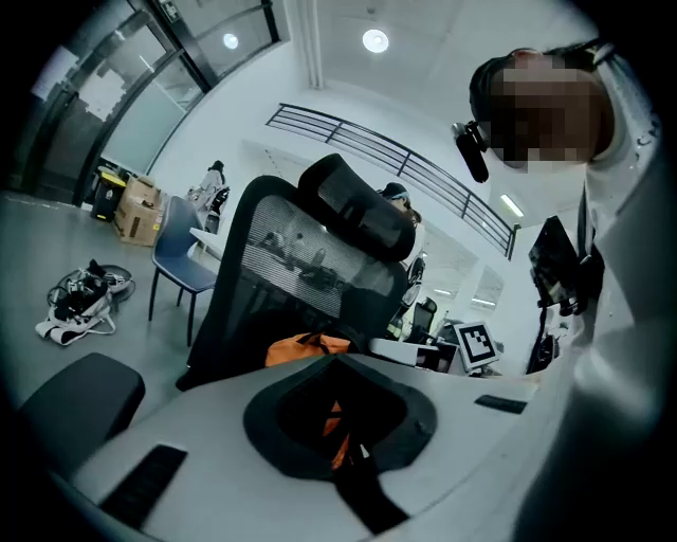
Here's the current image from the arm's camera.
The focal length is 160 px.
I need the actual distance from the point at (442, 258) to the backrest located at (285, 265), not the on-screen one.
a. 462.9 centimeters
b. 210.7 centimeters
a.
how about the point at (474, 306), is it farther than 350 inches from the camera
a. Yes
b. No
b.
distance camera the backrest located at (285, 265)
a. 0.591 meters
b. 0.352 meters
b.
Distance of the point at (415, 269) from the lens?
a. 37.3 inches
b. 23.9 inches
a.
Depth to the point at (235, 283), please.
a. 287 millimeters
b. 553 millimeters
a.
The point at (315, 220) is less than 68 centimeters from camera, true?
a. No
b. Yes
b.
